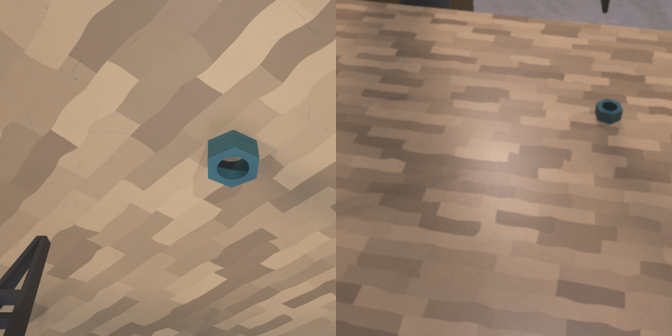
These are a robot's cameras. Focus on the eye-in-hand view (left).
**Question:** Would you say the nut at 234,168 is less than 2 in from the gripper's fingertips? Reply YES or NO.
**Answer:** NO

